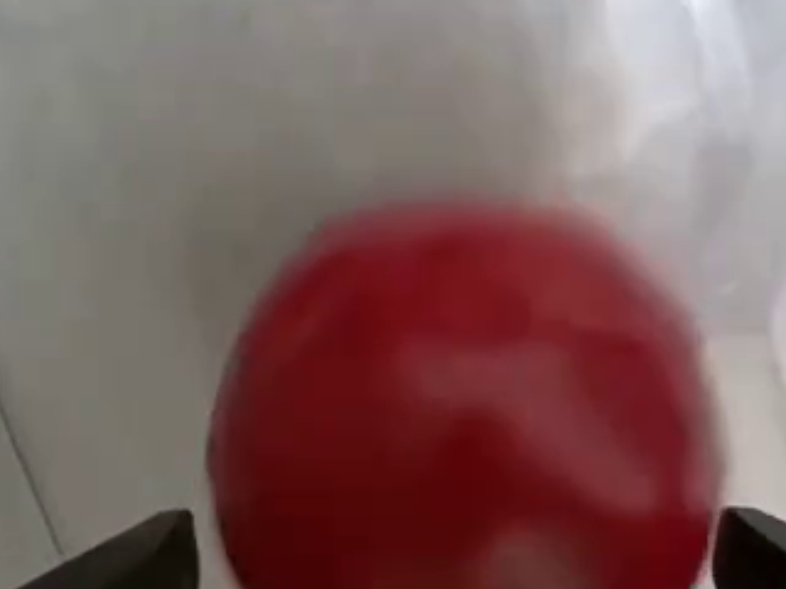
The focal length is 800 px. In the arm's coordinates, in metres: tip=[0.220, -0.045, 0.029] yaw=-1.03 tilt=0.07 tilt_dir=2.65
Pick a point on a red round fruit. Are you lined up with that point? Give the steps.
Red round fruit: pixel (460, 452)
Spot straight below the gripper: (459, 549)
Offset right in the picture ≈ 0.000 m
Offset up in the picture ≈ 0.019 m
Picture right, in the arm's axes = (cos(yaw), sin(yaw)) = (cos(-1.03), sin(-1.03)) = (0.515, -0.857)
Picture up, in the arm's axes = (-sin(yaw), cos(yaw)) = (0.857, 0.515)
Move = offset right × picture right + offset up × picture up = 0.000 × (0.515, -0.857) + 0.019 × (0.857, 0.515) = (0.016, 0.010) m
New position = tip + move = (0.220, -0.045) + (0.016, 0.010) = (0.236, -0.035) m
Length of the move = √(0.016² + 0.010²) = 0.019 m
Lined up (within 0.02 m)? 0.019 < 0.02, so yes
